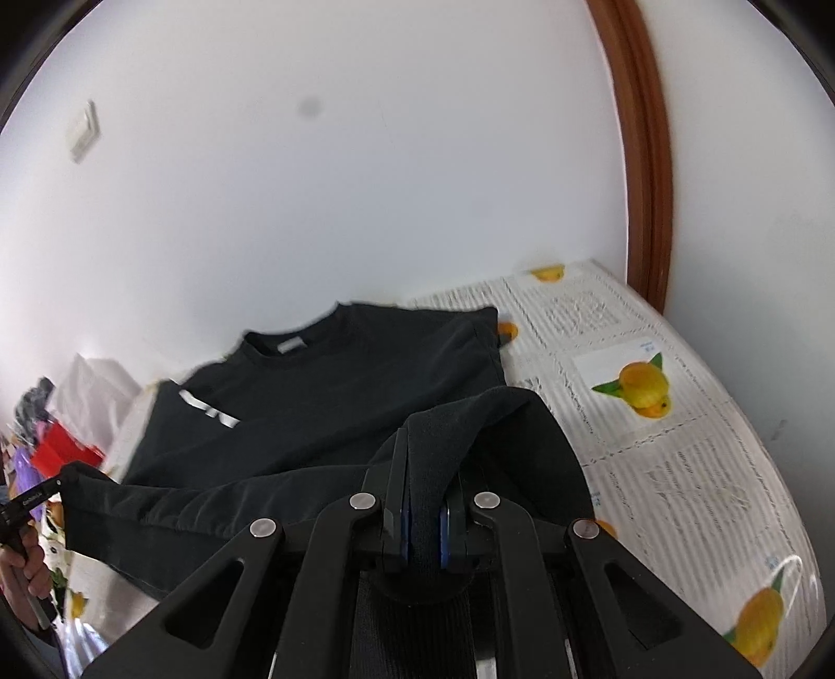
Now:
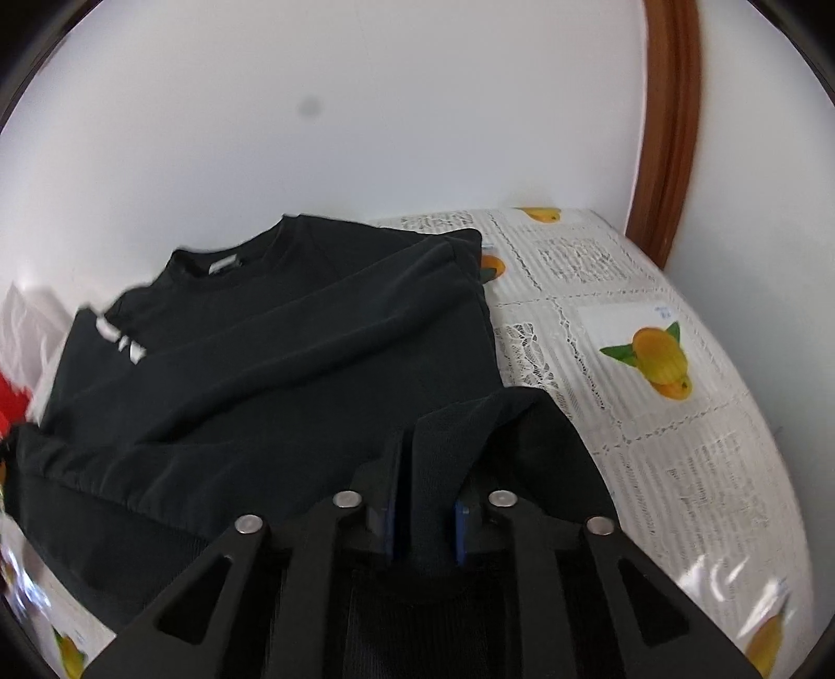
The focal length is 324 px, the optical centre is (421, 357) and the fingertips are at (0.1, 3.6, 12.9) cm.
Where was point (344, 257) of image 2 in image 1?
[392, 339]
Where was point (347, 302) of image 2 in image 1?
[399, 376]
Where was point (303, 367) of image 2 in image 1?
[373, 427]
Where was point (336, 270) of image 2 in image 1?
[388, 350]
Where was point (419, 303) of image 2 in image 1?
[451, 374]
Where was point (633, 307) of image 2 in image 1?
[622, 348]
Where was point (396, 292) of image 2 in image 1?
[434, 367]
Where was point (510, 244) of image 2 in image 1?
[522, 308]
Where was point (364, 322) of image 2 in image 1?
[413, 392]
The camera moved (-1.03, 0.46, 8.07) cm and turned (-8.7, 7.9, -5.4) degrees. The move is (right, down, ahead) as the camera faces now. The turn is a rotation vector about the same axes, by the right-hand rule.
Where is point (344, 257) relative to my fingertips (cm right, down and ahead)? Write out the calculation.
In image 1: (392, 339)
Lens distortion: too large to triangulate
Depth ≈ 26.8 cm
Right of the camera ≈ -6.7 cm
Down from the camera ≈ -8.7 cm
Offset = (right, down, depth) - fingertips = (-6.7, -8.7, 26.8) - (0.1, 3.6, 12.9) = (-6.8, -12.3, 13.9) cm
Between the fingers? no
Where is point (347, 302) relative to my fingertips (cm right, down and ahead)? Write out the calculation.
In image 1: (399, 376)
Lens distortion: too large to triangulate
Depth ≈ 21.6 cm
Right of the camera ≈ -5.1 cm
Down from the camera ≈ -3.8 cm
Offset = (right, down, depth) - fingertips = (-5.1, -3.8, 21.6) - (0.1, 3.6, 12.9) = (-5.2, -7.4, 8.7) cm
Between the fingers? no
